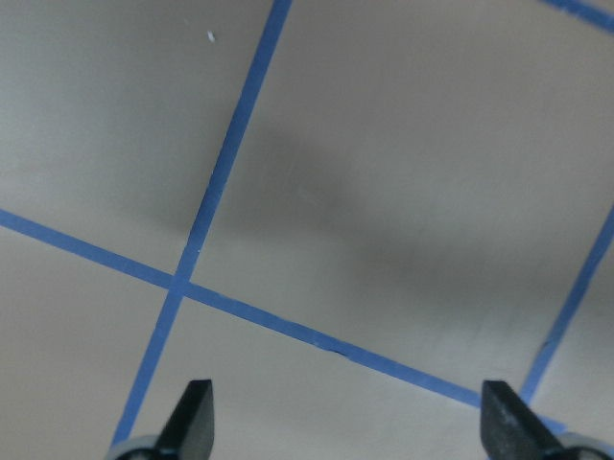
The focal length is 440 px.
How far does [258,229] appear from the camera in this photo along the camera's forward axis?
289 millimetres

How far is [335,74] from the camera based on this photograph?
0.275m

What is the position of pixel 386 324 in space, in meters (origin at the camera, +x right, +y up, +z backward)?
(0.050, -0.064, -0.299)

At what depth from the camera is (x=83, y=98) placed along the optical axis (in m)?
0.278

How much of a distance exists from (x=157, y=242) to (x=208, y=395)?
0.560ft

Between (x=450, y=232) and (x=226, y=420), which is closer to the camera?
(x=450, y=232)

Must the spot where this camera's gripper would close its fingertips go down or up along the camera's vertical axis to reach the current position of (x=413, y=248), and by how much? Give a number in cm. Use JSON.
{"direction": "up", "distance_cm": 4.6}

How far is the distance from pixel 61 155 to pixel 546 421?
1.225 ft

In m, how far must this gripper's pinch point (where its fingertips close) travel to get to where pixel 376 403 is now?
0.165

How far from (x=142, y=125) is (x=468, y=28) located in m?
0.211

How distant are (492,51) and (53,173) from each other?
0.944 ft

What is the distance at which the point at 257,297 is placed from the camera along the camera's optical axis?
296 mm

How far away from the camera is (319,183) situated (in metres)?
0.284

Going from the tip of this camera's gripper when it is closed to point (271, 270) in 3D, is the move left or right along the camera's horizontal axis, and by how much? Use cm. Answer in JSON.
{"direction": "left", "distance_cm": 3.8}

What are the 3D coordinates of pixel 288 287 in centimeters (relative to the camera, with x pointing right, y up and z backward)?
(-1.5, -3.8, -29.5)

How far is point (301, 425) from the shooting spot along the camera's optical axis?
1.021 feet

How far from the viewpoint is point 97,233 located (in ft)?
0.951

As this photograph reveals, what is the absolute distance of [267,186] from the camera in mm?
284

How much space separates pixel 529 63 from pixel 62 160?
30.0 cm

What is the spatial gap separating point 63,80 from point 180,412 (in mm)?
241

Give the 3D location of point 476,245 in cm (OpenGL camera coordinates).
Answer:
(10.8, -1.1, -29.2)

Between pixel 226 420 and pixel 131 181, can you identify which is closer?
pixel 131 181

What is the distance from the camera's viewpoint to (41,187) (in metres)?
0.286

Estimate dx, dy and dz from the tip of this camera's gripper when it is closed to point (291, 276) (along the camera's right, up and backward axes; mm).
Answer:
(-25, 27, -133)
